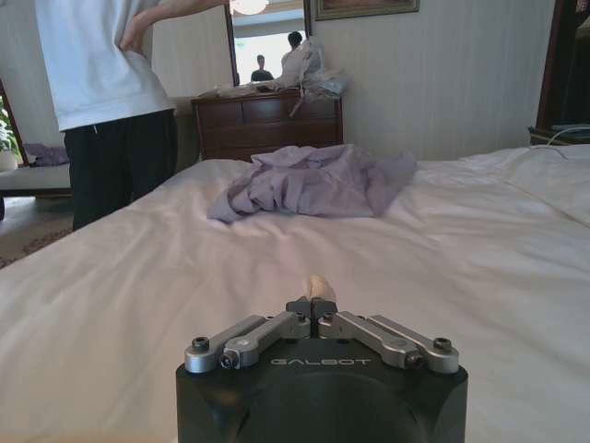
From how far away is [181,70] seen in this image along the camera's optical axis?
3134mm

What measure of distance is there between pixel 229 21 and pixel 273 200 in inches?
105.97

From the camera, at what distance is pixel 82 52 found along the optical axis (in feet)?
3.410

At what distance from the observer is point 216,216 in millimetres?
813

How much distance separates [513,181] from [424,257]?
0.543m

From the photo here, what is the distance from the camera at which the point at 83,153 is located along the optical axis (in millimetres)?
1116

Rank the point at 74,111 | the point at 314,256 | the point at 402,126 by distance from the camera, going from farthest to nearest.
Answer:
the point at 402,126 → the point at 74,111 → the point at 314,256

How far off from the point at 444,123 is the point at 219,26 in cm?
203.5

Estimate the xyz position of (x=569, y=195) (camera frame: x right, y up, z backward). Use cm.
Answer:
(56.5, 5.9, -72.5)

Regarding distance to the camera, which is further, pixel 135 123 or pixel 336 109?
pixel 336 109

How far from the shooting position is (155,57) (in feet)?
10.260

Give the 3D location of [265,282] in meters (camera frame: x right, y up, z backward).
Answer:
(-0.037, -0.086, -0.532)

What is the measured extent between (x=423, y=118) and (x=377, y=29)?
0.809 meters

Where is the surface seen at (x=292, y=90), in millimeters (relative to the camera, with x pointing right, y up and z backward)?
(16, 980, -2657)

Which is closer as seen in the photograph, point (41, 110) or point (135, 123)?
point (135, 123)

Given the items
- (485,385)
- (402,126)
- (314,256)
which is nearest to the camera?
(485,385)

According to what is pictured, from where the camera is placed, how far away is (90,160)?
1122 mm

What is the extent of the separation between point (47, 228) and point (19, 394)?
300.1cm

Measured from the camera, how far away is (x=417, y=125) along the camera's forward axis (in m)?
3.060

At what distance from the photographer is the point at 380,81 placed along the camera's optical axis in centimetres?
298.4

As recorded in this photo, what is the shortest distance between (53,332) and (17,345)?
38 millimetres

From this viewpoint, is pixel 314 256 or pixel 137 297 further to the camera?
pixel 314 256

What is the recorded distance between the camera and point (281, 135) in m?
2.781
